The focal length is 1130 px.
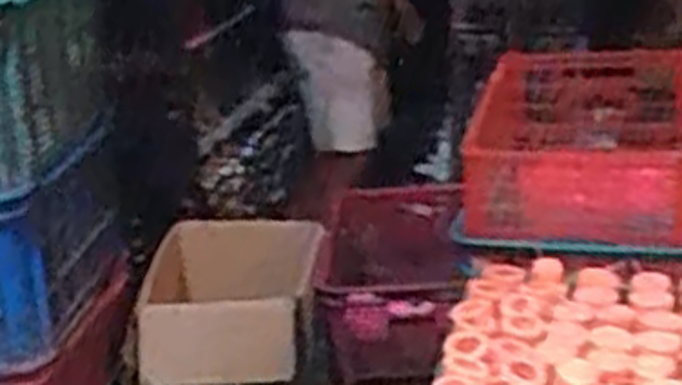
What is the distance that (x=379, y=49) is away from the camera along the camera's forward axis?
2.811 m

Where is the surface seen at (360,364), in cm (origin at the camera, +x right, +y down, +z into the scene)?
(3.2, 29.9, 197.9)

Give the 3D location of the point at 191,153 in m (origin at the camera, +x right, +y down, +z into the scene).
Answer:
(-0.345, -0.090, 2.581)

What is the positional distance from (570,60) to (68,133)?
0.782 metres

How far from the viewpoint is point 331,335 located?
2009 mm

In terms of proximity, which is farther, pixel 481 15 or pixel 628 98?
pixel 481 15

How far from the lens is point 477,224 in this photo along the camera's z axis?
1740 millimetres

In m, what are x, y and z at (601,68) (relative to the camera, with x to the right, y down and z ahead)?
(0.391, -0.188, 1.750)

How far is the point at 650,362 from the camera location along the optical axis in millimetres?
1266

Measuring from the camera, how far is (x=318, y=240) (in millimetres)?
2006

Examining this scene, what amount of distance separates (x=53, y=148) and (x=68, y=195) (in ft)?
0.247

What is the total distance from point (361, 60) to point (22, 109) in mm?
1393

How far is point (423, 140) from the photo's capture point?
274.9 cm

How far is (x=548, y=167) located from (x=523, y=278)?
0.154 meters

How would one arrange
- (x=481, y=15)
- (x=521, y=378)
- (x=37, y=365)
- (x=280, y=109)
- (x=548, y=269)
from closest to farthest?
(x=521, y=378), (x=548, y=269), (x=37, y=365), (x=481, y=15), (x=280, y=109)

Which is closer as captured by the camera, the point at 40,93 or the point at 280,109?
the point at 40,93

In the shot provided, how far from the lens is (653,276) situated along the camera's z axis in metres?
1.416

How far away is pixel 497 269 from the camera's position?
4.935 ft

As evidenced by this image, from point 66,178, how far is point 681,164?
2.886ft

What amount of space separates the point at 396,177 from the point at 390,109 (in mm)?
195

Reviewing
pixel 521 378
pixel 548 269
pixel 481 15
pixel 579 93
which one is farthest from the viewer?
pixel 481 15

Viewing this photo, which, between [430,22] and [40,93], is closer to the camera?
[40,93]

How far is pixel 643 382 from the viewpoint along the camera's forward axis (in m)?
1.215
